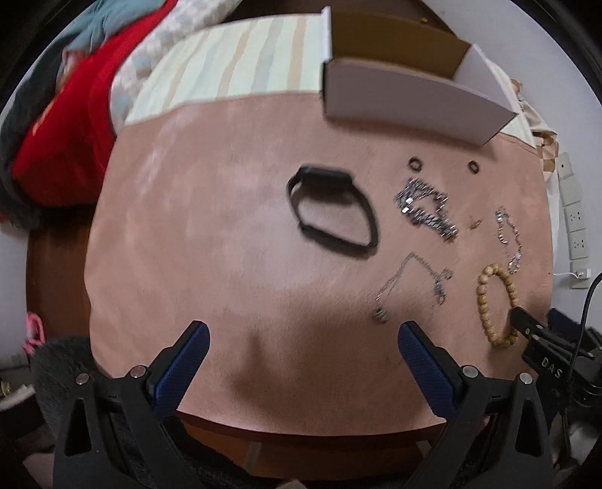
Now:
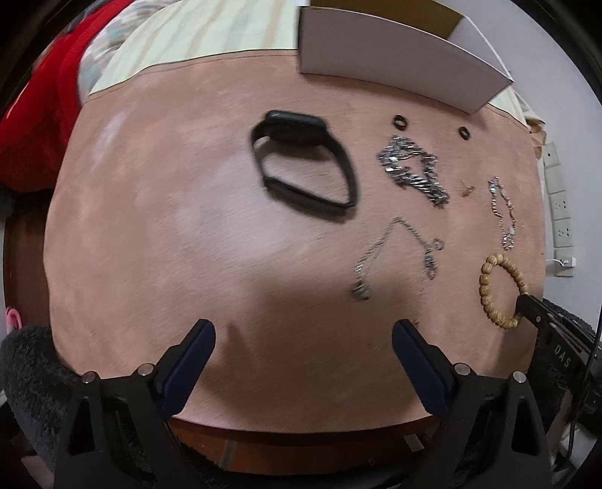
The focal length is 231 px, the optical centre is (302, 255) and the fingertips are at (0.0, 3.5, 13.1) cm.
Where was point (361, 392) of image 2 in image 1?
[378, 400]
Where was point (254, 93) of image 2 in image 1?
[285, 137]
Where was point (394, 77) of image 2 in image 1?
[410, 118]
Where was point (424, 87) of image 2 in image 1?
[437, 125]
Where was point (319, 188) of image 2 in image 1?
[345, 230]
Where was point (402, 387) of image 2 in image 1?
[415, 396]
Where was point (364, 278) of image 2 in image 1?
[383, 305]
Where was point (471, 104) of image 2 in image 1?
[480, 138]
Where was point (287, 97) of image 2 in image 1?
[315, 143]
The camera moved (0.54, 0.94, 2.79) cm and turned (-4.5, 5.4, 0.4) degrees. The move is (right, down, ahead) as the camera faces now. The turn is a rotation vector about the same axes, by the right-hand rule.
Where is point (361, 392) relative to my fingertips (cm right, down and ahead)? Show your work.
In image 1: (378, 400)
Lens distortion: too large to triangulate
Estimated depth ≈ 13.6 cm
Right of the camera ≈ 4.0 cm
Down from the camera ≈ 9.5 cm
From the fingertips = (right, down, depth) - fingertips = (4.0, 9.5, 13.6) - (0.0, 3.5, 13.1) = (4.0, 6.0, 0.5) cm
Would the fingertips close on that exact spot? no
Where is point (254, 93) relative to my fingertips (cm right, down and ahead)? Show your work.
In image 1: (285, 137)
Lens distortion: too large to triangulate
Estimated depth ≈ 14.2 cm
Right of the camera ≈ -3.7 cm
Down from the camera ≈ -12.4 cm
From the fingertips = (right, down, depth) - fingertips = (-3.7, -12.4, 14.2) - (0.0, 3.5, 13.1) = (-3.7, -15.9, 1.1) cm
Would the fingertips close on that exact spot? no
